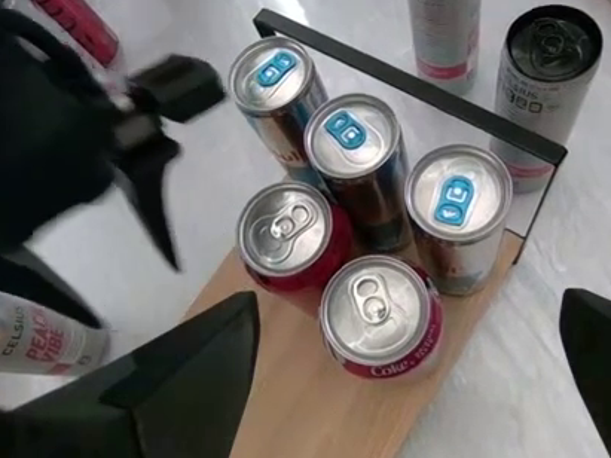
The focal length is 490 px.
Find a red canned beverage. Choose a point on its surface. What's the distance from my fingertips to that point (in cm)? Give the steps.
Where the fingertips would meet: pixel (412, 323), depth: about 10.9 cm
Red canned beverage: pixel (295, 228), depth: about 25.9 cm
Ahead = object depth - fingertip depth = 25.9 - 10.9 = 15.0 cm
Right of the fingertips: about -4.8 cm
Down from the fingertips: about -2.5 cm
Distance = sqrt(ahead^2 + right^2 + down^2) = sqrt(15.0^2 + (-4.8)^2 + (-2.5)^2) = 15.9 cm
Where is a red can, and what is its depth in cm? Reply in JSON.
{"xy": [73, 17], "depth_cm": 50.0}
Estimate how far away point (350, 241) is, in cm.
27.0
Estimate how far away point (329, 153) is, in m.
0.26
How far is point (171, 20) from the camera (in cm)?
56.2
